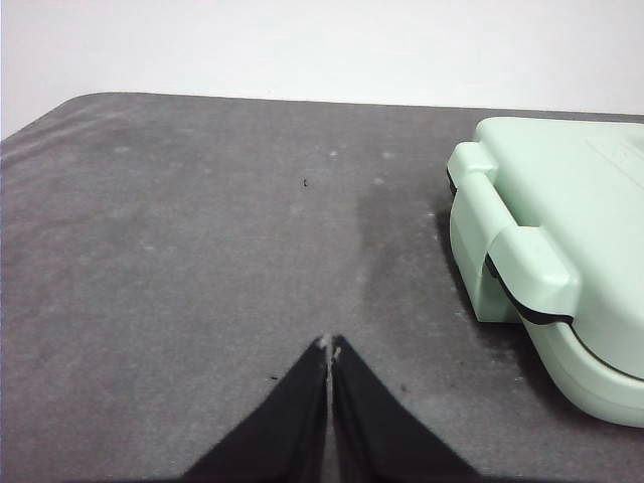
Between the surface at (146,137) and the surface at (93,185), the one that lies farther from the camera is the surface at (146,137).
Of the surface at (479,27) and the surface at (92,233), the shallower in depth is the surface at (92,233).
Measured from the camera, the farther of the surface at (5,417) and the surface at (552,123) is the surface at (552,123).
The surface at (282,304) lies at roughly 311mm from the camera.
The real-world distance between the surface at (5,417) and the surface at (479,27) is approximately 676mm.
The distance separating the surface at (146,137) and the surface at (92,233) is roughly 215mm.
